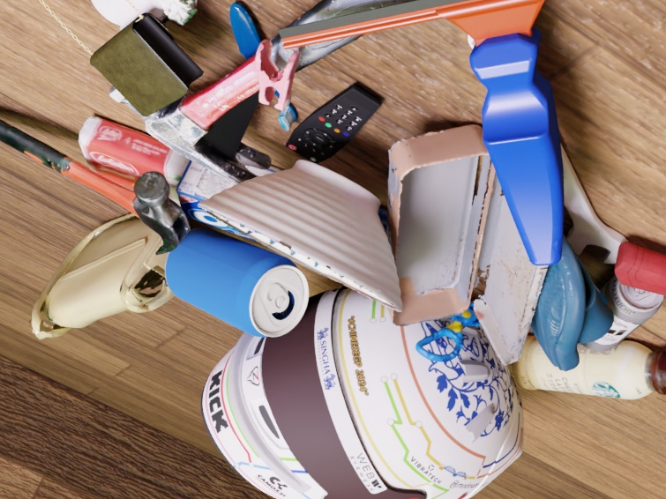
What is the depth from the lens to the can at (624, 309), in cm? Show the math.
Opposite edges: (616, 277), (589, 348)
True size across the line of sight ≈ 6.6 cm
Apparent size = sqrt((616 - 589)^2 + (348 - 277)^2) = 76 px
Focal length ≈ 810 px
Distance from the camera = focal length * true size / apparent size = 810 * 6.6 / 76 = 70.3 cm
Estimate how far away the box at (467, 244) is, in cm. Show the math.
Opposite edges: (481, 128), (493, 348)
True size across the line of sight ≈ 17.3 cm
Apparent size = sqrt((493 - 481)^2 + (348 - 128)^2) = 220 px
Distance from the camera = focal length * true size / apparent size = 810 * 17.3 / 220 = 63.7 cm
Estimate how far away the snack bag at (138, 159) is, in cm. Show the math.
Opposite edges: (79, 132), (182, 176)
True size across the line of sight ≈ 11.2 cm
Apparent size = sqrt((182 - 79)^2 + (176 - 132)^2) = 112 px
Distance from the camera = focal length * true size / apparent size = 810 * 11.2 / 112 = 81.0 cm
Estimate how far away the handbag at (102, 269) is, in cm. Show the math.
Opposite edges: (32, 331), (173, 293)
True size across the line of sight ≈ 16.9 cm
Apparent size = sqrt((173 - 32)^2 + (331 - 293)^2) = 146 px
Distance from the camera = focal length * true size / apparent size = 810 * 16.9 / 146 = 93.8 cm
